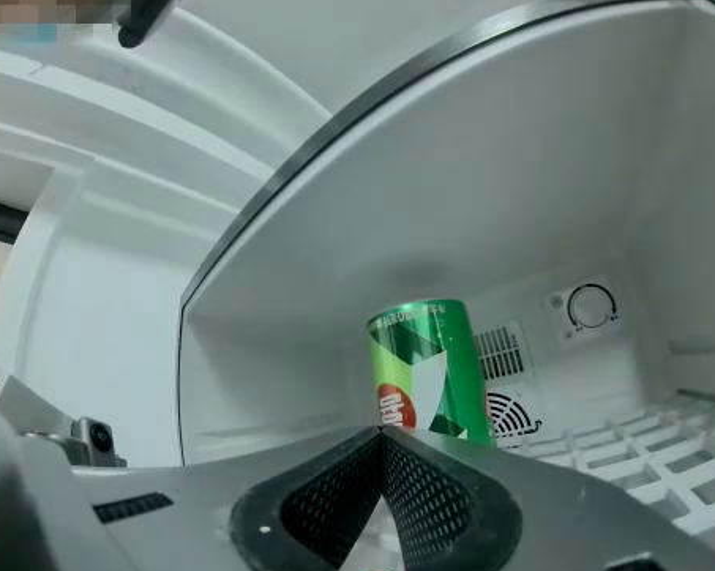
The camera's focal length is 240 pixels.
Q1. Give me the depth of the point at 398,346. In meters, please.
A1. Somewhere near 0.119m.

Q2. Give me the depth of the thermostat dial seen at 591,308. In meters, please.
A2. Somewhere near 0.156m.

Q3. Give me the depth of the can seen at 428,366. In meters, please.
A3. Somewhere near 0.110m.

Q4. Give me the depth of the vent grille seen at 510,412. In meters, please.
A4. Somewhere near 0.174m.

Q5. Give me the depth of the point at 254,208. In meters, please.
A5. Somewhere near 0.120m.

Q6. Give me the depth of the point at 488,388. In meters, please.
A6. Somewhere near 0.197m.

